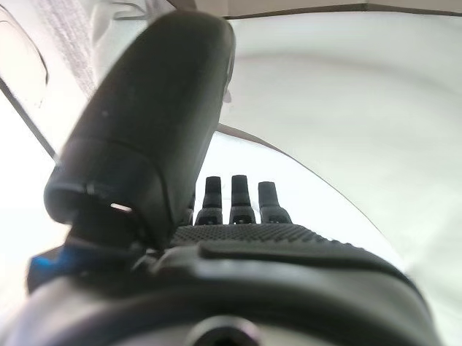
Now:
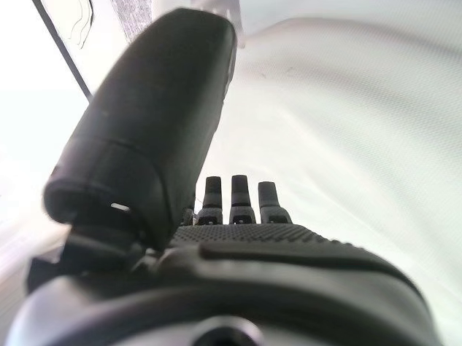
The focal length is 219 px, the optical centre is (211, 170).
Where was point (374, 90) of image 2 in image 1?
[314, 107]
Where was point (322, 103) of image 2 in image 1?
[267, 127]
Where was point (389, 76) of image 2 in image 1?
[325, 91]
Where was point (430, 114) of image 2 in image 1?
[375, 122]
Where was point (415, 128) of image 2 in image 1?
[364, 138]
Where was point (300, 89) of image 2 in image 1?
[243, 116]
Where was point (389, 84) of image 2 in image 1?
[327, 99]
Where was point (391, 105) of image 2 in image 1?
[334, 118]
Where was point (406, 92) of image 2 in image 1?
[346, 104]
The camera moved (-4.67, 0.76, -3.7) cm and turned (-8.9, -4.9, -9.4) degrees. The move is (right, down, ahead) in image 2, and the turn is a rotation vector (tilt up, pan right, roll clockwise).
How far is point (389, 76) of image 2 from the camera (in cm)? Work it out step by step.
Match in image 1: (325, 91)
Lens distortion: small
Without the rotation = (325, 91) rotated by (8.9, 4.9, 9.4) degrees = (375, 69)
Disparity in x = 375 - 389 = -14 px
Pixels from centre = 375 - 211 = 164 px
Depth = (focal length * move right - pixels from centre * move ahead) / disparity = (219 * (-4.67) - 164 * (-3.7)) / (-14) = (-1022.73 - (-606.8)) / (-14) = -415.93 / (-14) = 29.7 cm
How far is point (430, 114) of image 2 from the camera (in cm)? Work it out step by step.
Match in image 1: (375, 122)
Lens distortion: small
Without the rotation = (375, 122) rotated by (8.9, 4.9, 9.4) degrees = (423, 113)
Disparity in x = 423 - 430 = -7 px, too small to triangulate
Depth by eye: about 27.1 cm
